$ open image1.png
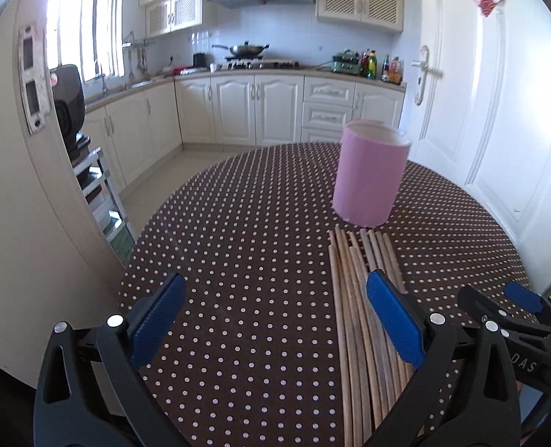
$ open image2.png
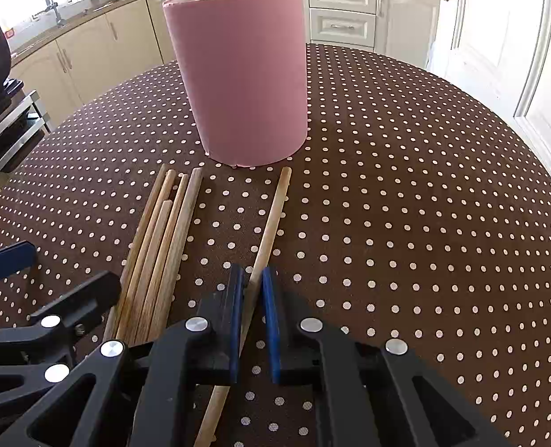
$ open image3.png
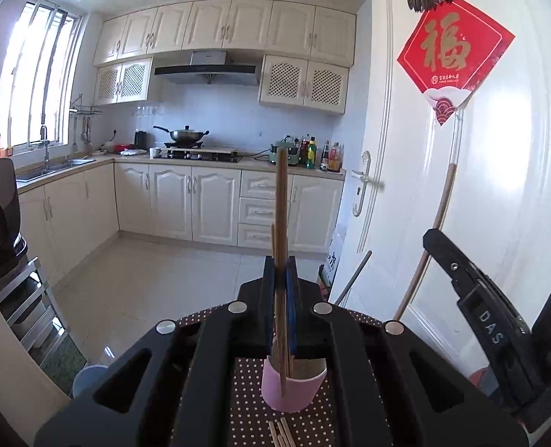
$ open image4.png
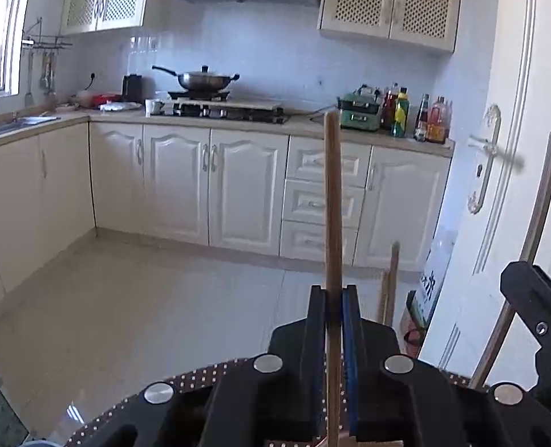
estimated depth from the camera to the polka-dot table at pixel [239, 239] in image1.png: 236 millimeters
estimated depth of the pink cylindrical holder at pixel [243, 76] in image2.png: 123 millimeters
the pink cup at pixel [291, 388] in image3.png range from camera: 212 millimeters
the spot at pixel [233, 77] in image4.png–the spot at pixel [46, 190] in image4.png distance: 1177 millimeters
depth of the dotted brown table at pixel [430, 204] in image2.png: 153 millimeters
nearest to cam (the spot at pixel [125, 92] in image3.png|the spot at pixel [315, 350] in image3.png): The spot at pixel [315, 350] in image3.png
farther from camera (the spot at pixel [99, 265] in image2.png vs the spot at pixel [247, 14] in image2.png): The spot at pixel [99, 265] in image2.png
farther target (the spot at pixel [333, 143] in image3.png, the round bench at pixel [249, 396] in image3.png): The spot at pixel [333, 143] in image3.png
